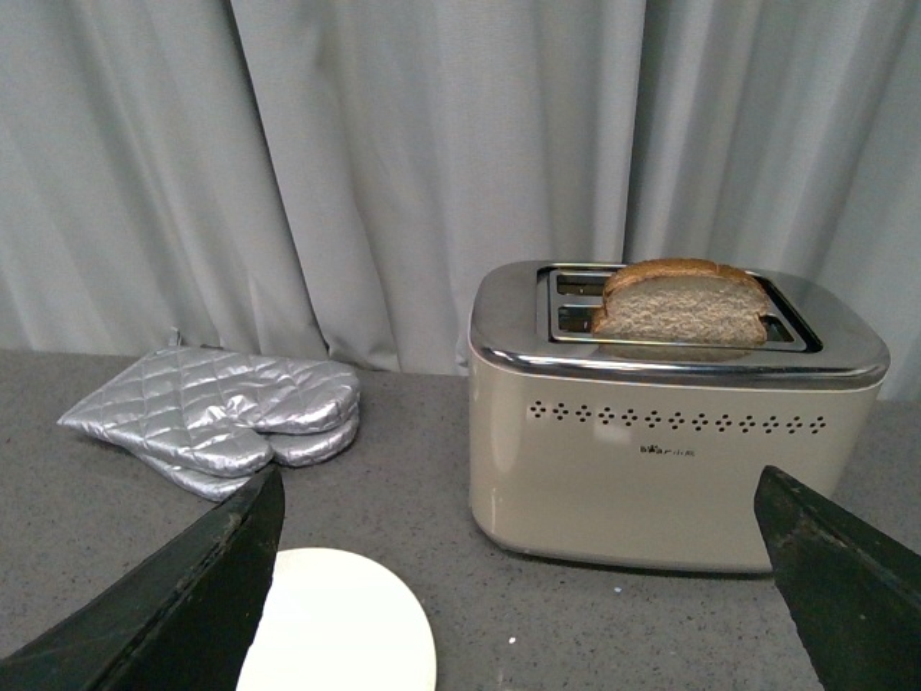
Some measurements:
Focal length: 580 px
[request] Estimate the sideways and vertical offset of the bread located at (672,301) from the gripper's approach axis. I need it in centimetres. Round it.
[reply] Go 11 centimetres to the right and 7 centimetres down.
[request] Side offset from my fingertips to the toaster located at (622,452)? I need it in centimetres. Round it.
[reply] Something like 9 centimetres to the right.
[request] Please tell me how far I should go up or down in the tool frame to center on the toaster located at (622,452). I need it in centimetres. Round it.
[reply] Move 16 centimetres down.
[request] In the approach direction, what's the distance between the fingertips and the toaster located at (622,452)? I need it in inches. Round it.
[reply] About 8 inches along the axis.
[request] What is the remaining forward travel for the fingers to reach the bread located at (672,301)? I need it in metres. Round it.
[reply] Approximately 0.23 metres.
